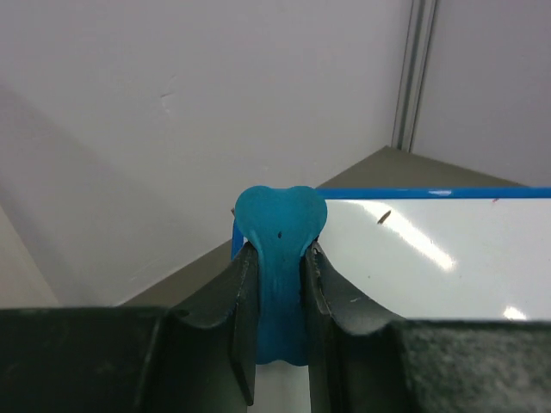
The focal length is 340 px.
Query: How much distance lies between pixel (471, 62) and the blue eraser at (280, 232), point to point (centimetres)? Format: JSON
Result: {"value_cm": 51.1}
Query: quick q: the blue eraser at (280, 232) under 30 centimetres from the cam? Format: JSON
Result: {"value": true}
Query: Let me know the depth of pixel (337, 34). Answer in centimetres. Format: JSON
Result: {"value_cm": 40.3}
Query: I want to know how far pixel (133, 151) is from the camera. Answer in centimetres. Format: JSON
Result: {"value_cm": 27.7}
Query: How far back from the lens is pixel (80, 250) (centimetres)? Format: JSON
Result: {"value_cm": 27.4}
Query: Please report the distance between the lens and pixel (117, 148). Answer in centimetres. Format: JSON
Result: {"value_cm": 26.8}
